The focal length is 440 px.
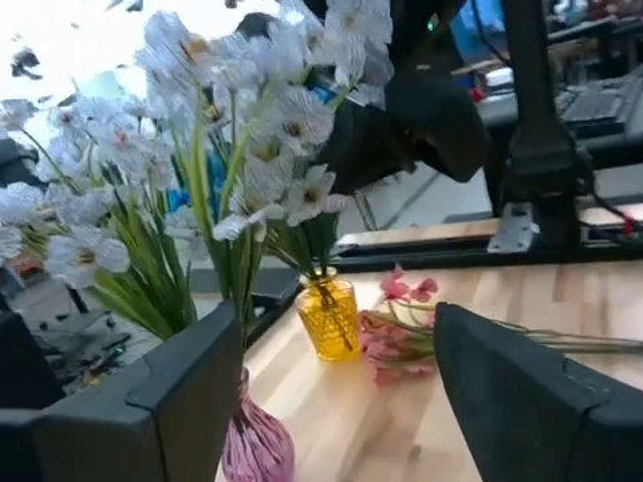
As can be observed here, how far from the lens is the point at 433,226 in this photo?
2.639 feet

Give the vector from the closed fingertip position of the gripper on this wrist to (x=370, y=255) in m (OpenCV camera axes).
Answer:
(0.079, 0.004, 0.645)

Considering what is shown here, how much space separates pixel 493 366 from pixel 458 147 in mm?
158

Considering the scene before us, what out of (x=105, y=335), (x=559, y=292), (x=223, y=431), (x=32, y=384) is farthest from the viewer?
(x=105, y=335)

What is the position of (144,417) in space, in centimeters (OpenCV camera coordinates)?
(-2.3, 2.3, 5.5)

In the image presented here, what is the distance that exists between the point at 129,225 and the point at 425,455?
0.288m

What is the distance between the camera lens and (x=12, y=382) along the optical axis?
217.5 cm

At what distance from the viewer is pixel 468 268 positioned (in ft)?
2.068

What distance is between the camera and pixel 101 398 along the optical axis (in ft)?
0.194

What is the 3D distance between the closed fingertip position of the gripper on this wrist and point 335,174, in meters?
0.135

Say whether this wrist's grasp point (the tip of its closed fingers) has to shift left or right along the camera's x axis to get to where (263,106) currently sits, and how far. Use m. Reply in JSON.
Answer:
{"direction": "left", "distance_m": 0.032}

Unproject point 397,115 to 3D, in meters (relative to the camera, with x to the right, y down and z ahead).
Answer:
(0.037, -0.062, 0.216)

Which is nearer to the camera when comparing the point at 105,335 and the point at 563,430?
the point at 563,430

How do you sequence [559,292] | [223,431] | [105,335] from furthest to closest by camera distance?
[105,335] → [559,292] → [223,431]

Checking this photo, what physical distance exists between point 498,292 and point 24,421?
1.867 ft

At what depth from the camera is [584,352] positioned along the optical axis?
0.408 meters

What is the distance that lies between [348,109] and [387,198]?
3613 mm

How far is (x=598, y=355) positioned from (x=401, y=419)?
18.7 cm

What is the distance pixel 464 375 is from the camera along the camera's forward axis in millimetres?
91

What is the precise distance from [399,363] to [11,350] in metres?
2.469

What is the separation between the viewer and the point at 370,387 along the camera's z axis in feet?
1.470

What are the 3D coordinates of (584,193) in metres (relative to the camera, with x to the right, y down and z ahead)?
(0.315, -0.057, 0.534)

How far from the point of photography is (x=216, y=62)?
19.7 centimetres

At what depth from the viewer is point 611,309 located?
452 mm

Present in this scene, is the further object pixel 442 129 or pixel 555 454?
pixel 442 129

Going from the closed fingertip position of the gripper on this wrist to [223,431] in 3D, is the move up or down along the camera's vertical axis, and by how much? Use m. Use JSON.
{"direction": "down", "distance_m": 0.019}

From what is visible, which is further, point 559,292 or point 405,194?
point 405,194
